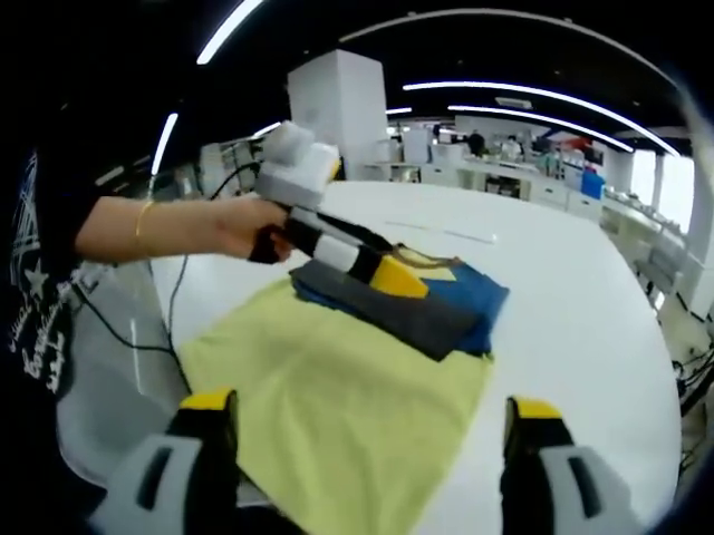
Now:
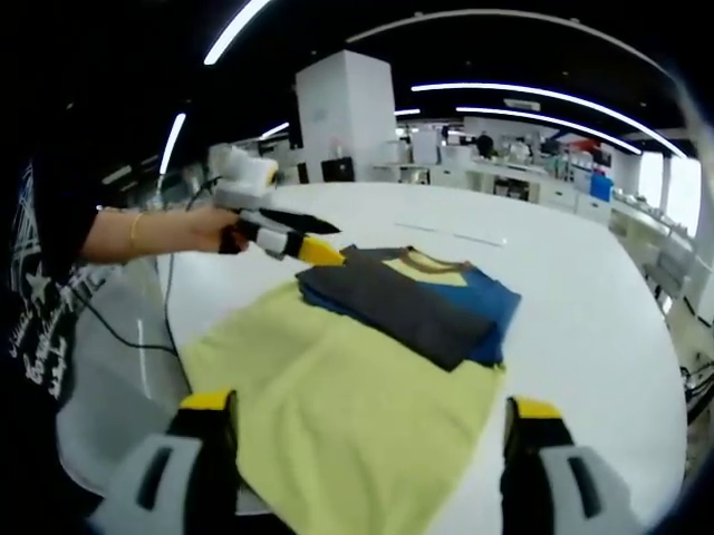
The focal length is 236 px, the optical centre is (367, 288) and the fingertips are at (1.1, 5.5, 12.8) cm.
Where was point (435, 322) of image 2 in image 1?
[425, 315]
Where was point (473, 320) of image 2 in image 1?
[462, 313]
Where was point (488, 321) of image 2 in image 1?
[476, 313]
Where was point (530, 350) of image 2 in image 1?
[519, 344]
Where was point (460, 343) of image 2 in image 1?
[449, 335]
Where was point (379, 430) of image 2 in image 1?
[373, 420]
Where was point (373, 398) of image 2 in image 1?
[366, 389]
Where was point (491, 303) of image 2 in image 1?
[479, 297]
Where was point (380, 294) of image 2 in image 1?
[372, 289]
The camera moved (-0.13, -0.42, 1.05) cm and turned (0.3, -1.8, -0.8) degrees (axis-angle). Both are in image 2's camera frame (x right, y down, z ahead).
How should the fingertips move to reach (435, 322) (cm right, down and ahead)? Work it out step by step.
In image 1: (425, 315)
Lens distortion: small
With the camera's turn undone = (425, 315) rotated by (-0.3, 1.8, 0.8) degrees = (433, 317)
Shift in y = 317 - 322 = -5 px, too small to triangulate
Estimated depth ~ 27.5 cm
Right of the camera ~ 8.2 cm
Down from the camera ~ 4.2 cm
From the fingertips = (right, down, depth) - fingertips = (8.2, 4.2, 27.5) - (1.1, 5.5, 12.8) = (7.1, -1.3, 14.7) cm
Between the fingers? no
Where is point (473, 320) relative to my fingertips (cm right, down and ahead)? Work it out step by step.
In image 1: (462, 313)
Lens distortion: small
With the camera's turn undone = (462, 313) rotated by (-0.3, 1.8, 0.8) degrees = (470, 316)
Shift in y = 316 - 320 = -4 px, too small to triangulate
Estimated depth ~ 26.5 cm
Right of the camera ~ 12.9 cm
Down from the camera ~ 3.9 cm
From the fingertips = (right, down, depth) - fingertips = (12.9, 3.9, 26.5) - (1.1, 5.5, 12.8) = (11.8, -1.6, 13.7) cm
Between the fingers? no
